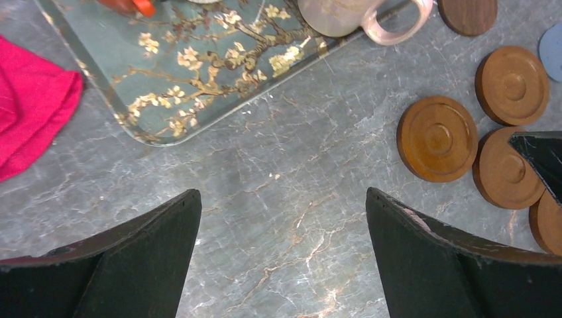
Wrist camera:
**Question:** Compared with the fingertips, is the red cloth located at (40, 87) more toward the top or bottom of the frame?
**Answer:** Top

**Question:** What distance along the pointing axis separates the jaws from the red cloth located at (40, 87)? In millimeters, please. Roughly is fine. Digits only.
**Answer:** 152

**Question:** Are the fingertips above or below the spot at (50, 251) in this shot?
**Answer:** Above

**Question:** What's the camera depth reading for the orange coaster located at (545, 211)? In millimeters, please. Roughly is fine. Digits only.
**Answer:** 380

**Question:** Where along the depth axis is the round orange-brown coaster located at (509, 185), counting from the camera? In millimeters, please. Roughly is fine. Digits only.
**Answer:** 372

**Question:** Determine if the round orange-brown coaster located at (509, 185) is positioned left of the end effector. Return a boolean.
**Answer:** False

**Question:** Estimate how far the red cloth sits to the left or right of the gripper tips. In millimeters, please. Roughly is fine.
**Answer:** left 237

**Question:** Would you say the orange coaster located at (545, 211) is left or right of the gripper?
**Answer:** right

